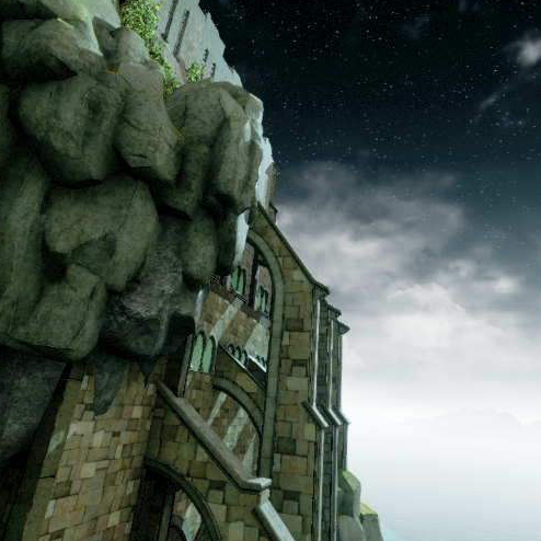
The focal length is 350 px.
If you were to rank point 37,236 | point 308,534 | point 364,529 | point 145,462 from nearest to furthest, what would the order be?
point 37,236 → point 145,462 → point 308,534 → point 364,529

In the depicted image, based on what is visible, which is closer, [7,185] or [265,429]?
[7,185]

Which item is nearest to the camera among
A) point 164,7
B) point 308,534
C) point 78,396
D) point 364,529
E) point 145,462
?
point 78,396

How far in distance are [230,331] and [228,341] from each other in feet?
1.94

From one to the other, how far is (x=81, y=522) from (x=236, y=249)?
30.7 feet

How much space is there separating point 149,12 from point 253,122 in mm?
6209

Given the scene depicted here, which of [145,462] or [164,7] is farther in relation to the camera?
[164,7]

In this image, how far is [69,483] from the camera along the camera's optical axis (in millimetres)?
10007

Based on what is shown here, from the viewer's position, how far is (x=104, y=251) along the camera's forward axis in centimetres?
1032

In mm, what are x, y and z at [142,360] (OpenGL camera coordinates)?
(-4534, -3236, -12862)

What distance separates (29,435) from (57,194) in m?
6.55

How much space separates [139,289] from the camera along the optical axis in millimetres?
11190

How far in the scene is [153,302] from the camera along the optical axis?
36.9 feet

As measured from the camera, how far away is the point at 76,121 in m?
9.78

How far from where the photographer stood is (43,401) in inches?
392

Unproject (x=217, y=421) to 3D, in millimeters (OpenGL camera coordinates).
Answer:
(-2636, -7596, -17926)

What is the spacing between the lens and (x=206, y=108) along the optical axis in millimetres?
13735

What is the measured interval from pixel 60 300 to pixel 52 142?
13.8 feet

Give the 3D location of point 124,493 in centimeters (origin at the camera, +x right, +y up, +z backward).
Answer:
(-477, -733, -1189)

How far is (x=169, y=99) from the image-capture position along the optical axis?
15788 millimetres

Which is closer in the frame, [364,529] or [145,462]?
[145,462]

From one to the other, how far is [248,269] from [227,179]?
11.5 m

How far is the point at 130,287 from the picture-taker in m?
11.1
